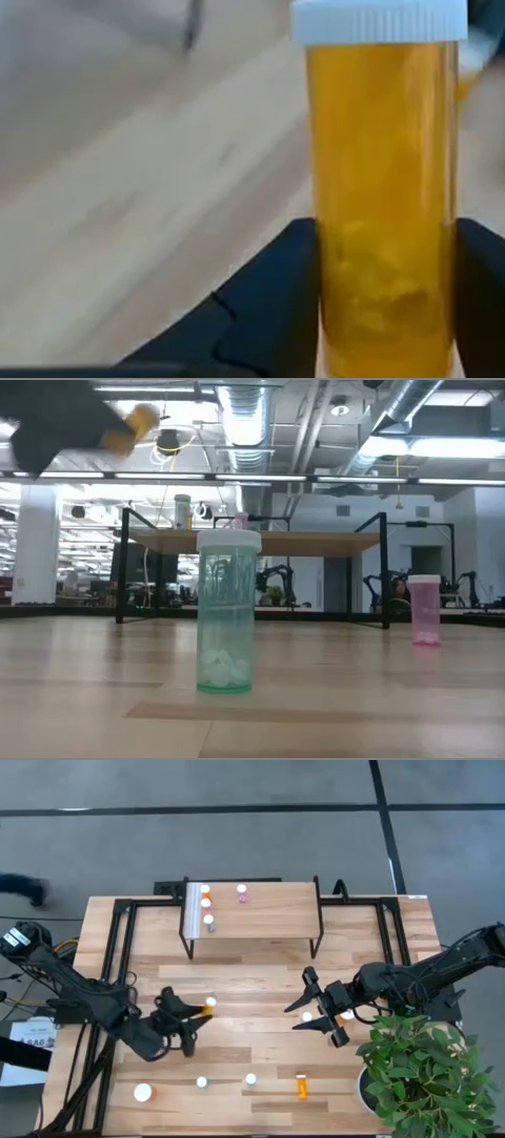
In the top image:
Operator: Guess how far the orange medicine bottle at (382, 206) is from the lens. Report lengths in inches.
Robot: 3.6 in.
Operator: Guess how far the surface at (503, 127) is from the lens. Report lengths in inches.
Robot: 20.1 in.
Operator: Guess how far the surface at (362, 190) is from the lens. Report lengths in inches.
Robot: 3.6 in.
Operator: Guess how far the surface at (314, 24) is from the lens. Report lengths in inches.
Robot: 3.5 in.
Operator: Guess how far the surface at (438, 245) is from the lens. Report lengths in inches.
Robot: 3.7 in.
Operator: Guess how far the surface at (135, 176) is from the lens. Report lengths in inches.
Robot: 15.3 in.
